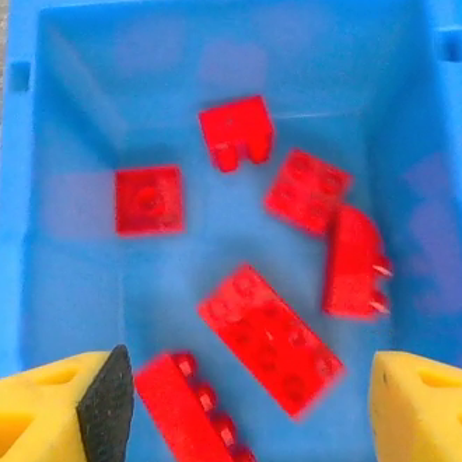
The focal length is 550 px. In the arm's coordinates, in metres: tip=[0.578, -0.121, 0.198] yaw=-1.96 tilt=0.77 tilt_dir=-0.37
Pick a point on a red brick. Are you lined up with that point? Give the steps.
Red brick: at (198, 429)
Spot straight below the gripper: (255, 368)
Offset right in the picture ≈ -0.023 m
Offset up in the picture ≈ -0.023 m
Picture right, in the arm's axes = (cos(yaw), sin(yaw)) = (cos(-1.96), sin(-1.96)) = (-0.379, -0.925)
Picture up, in the arm's axes = (-sin(yaw), cos(yaw)) = (0.925, -0.379)
Move = offset right × picture right + offset up × picture up = -0.023 × (-0.379, -0.925) + (-0.023) × (0.925, -0.379) = (-0.013, 0.030) m
New position = tip + move = (0.578, -0.121) + (-0.013, 0.030) = (0.565, -0.091) m
Length of the move = √((-0.013)² + 0.030²) = 0.033 m
Lined up (within 0.02 m)? 0.033 ≥ 0.02, so no
